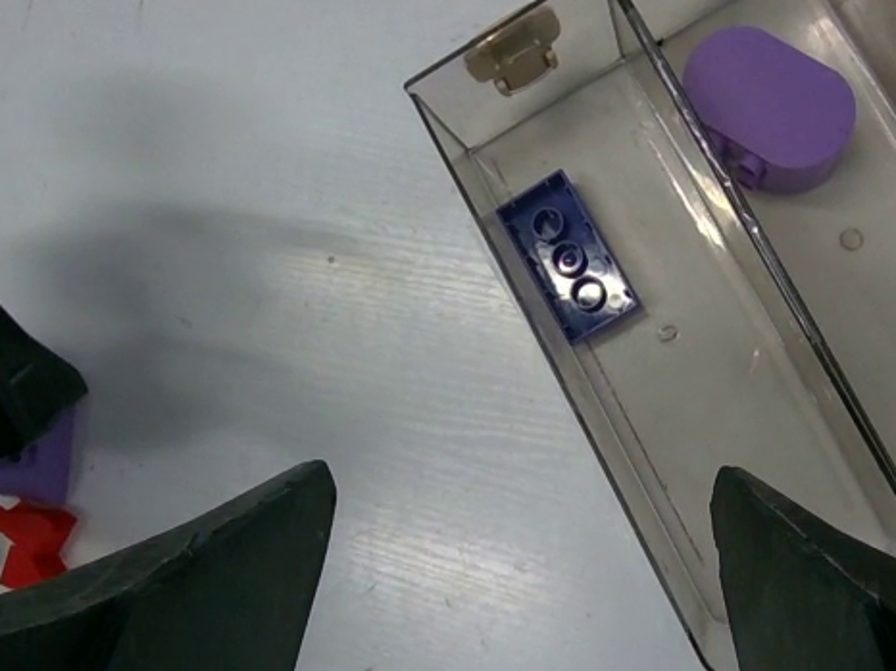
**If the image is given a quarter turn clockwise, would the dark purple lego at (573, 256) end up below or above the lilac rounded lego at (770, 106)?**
above

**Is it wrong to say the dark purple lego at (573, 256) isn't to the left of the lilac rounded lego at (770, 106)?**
yes

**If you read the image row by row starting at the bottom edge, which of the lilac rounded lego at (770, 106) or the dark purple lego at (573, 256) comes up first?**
the dark purple lego

